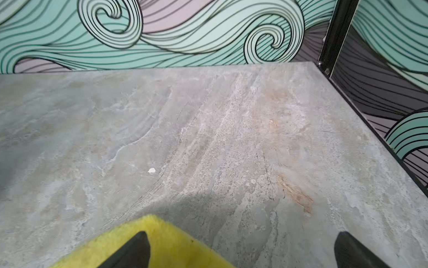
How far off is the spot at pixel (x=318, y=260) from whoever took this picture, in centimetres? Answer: Roughly 15.4 centimetres
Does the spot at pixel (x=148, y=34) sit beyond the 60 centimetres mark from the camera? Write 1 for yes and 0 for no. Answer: 0
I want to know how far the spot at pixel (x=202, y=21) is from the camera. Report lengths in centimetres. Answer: Roughly 41.7 centimetres
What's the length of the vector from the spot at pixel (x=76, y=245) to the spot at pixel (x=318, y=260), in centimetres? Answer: Roughly 21.7 centimetres
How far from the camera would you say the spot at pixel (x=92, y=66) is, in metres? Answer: Roughly 0.424 metres
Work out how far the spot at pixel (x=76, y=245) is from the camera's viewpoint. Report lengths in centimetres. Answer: Roughly 18.2 centimetres
